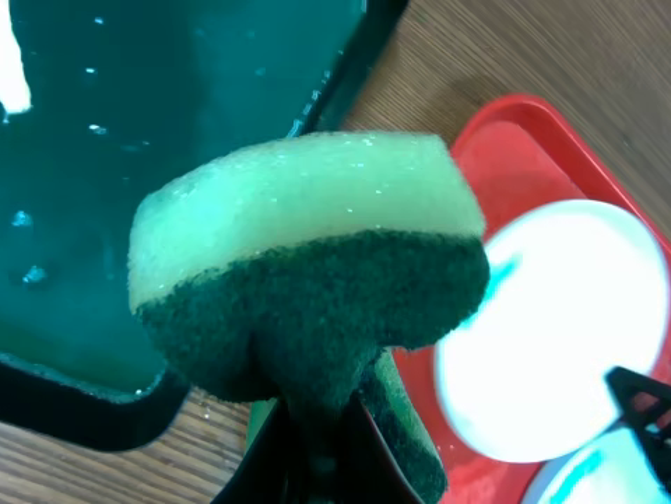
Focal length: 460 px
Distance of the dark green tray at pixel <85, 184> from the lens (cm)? It's roughly 20.9 centimeters from the lens.
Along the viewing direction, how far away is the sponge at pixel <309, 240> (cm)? It's 7.0 centimeters away.
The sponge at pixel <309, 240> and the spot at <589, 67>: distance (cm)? They're about 31.5 centimeters apart.
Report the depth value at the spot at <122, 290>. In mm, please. The depth is 222 millimeters.
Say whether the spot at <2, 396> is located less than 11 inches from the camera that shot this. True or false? True.
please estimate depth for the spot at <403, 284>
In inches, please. Looks like 3.0 inches.
